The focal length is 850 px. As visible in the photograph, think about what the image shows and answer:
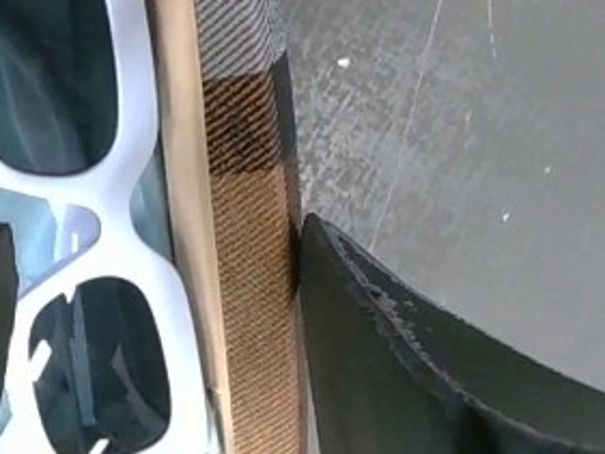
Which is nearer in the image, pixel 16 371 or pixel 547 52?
pixel 16 371

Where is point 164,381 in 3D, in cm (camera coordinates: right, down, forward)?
(-3.4, 3.7, 20.9)

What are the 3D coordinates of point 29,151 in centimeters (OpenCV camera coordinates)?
(-6.0, -1.6, 17.8)

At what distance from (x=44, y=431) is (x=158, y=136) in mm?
76

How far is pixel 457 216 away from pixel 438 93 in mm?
36

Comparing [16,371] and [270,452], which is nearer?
[270,452]

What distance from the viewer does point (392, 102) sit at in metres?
0.221

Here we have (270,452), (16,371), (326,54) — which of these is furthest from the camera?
(326,54)

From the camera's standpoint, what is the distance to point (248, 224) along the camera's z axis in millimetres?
144

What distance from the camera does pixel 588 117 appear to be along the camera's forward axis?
0.234 metres

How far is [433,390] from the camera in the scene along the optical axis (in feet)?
0.277

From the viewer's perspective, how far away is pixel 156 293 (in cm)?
19.9

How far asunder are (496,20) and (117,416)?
0.137 meters

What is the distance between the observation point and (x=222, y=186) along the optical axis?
0.461 ft

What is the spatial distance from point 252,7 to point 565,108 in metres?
0.126

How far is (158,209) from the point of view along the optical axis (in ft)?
0.636

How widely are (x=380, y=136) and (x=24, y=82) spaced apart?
0.308 feet

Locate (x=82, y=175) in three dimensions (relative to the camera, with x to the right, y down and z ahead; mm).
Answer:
(-48, -11, 182)

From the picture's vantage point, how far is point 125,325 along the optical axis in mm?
201

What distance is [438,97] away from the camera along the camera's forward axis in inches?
8.78

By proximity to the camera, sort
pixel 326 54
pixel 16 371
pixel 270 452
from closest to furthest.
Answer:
pixel 270 452 → pixel 16 371 → pixel 326 54

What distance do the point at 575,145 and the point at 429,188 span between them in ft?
0.134
